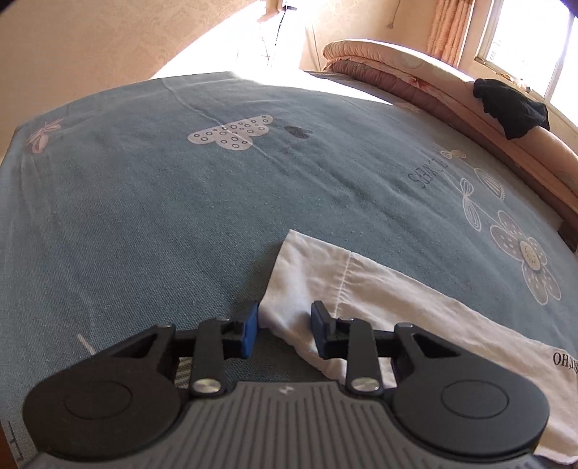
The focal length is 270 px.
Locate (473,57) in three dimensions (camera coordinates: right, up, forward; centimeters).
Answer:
(155.3, 154.6, 141.3)

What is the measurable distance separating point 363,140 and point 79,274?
39.2 centimetres

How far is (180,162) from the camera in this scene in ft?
0.86

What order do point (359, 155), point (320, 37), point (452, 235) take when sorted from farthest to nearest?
1. point (320, 37)
2. point (359, 155)
3. point (452, 235)

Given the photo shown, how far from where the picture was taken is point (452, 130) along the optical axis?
635 mm

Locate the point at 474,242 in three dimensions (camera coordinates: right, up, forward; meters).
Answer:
(0.222, 0.001, 0.261)

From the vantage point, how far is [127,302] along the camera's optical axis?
15.3 centimetres

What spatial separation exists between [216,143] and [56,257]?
219 millimetres

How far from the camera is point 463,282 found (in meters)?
0.21

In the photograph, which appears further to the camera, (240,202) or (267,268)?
(240,202)

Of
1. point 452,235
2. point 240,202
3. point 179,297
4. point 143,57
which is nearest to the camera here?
point 179,297

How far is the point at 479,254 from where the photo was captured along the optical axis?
9.80 inches

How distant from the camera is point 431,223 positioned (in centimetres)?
26.4

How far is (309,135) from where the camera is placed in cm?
35.1

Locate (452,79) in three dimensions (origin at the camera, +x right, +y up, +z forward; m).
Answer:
(0.496, 0.490, 0.575)

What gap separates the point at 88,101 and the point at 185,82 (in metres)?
0.20

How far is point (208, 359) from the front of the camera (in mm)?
73

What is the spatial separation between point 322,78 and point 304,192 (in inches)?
25.11

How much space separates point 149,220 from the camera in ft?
0.66

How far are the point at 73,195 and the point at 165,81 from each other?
37.8 cm

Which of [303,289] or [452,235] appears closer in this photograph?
[303,289]

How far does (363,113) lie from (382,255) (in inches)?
14.89

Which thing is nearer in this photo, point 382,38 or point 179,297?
point 179,297
